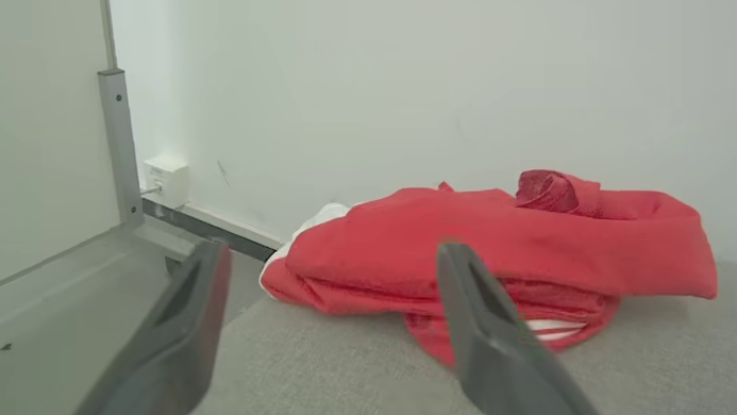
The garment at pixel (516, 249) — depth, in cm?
around 32.6 cm
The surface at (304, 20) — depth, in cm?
around 82.7 cm
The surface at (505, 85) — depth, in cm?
around 72.3 cm
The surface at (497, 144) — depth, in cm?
around 75.1 cm
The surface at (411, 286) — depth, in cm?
around 32.7 cm
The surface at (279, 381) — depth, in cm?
around 31.1 cm
